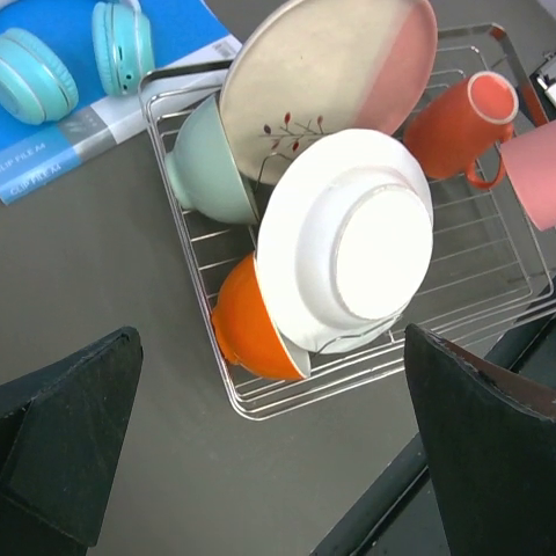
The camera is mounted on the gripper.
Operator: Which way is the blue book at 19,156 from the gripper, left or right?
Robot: Left
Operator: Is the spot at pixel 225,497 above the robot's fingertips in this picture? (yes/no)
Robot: No
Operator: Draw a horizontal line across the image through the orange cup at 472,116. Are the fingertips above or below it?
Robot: Below
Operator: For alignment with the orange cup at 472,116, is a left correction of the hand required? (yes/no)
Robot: No
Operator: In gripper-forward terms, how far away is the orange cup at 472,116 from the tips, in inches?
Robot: 12.6 inches
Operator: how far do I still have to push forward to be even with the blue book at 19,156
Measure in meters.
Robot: 0.294 meters
